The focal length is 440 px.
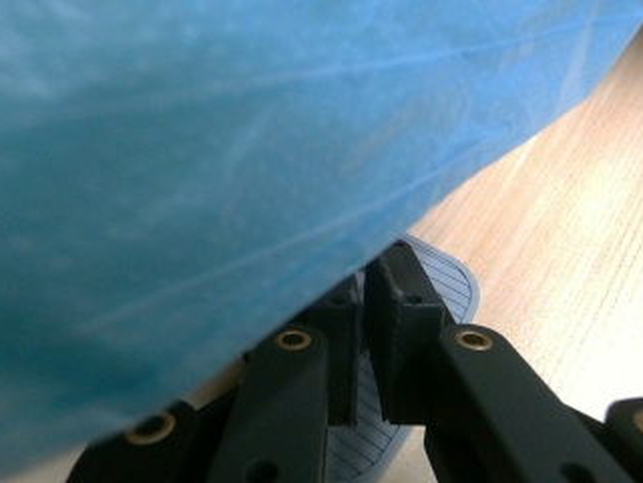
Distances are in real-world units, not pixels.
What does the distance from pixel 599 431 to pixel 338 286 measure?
1.79 inches

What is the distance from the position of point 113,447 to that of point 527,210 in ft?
0.441

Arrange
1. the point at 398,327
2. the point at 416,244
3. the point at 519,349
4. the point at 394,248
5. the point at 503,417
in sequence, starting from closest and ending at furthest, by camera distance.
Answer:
the point at 503,417 → the point at 398,327 → the point at 394,248 → the point at 519,349 → the point at 416,244

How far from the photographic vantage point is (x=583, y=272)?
0.127m

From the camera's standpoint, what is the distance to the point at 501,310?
122 mm

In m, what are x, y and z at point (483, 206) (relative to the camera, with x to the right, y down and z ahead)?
(0.054, -0.012, 0.145)

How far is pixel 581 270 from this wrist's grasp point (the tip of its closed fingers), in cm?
6.9

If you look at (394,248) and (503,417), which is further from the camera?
(394,248)

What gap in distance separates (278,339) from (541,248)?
9.9cm

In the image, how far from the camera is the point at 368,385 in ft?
0.308

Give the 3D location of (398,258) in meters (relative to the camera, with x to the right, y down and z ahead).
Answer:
(0.016, 0.003, 0.088)

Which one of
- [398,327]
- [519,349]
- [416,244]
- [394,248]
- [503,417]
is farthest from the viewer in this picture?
[416,244]

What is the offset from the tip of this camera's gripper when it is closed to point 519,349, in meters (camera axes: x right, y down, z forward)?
(0.043, 0.021, 0.001)

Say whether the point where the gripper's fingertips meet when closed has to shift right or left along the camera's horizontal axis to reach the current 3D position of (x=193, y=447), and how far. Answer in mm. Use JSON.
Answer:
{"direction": "left", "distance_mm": 24}

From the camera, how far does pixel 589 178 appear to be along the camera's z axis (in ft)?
0.489

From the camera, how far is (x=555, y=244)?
0.134 metres

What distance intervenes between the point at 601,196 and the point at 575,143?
0.026 m

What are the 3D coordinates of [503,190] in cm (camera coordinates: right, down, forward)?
(6.2, -1.7, 14.9)

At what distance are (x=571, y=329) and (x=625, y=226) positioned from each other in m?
0.044

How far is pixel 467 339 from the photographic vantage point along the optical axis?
69 millimetres

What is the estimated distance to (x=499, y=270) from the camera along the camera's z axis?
130 millimetres

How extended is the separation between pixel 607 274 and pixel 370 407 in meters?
0.084

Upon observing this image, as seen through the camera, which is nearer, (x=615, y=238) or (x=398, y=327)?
(x=398, y=327)

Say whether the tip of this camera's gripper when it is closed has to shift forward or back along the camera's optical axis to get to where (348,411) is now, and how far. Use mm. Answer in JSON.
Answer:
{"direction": "back", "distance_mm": 36}

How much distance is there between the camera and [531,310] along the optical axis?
12.1cm

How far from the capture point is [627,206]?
5.54 inches

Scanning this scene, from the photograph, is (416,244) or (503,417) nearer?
(503,417)
